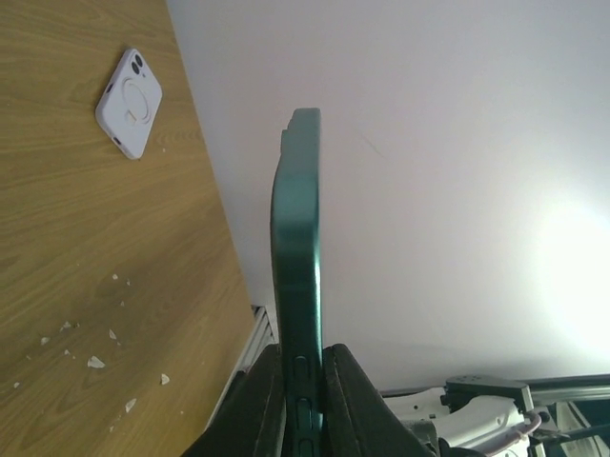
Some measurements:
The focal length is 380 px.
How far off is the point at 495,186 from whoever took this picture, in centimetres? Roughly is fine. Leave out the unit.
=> 71
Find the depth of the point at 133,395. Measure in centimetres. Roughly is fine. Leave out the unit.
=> 41
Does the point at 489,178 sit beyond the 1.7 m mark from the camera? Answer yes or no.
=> no
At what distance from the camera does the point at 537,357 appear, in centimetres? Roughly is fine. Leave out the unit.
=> 83
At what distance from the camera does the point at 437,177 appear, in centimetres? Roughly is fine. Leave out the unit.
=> 73
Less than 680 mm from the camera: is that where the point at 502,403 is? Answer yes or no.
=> yes
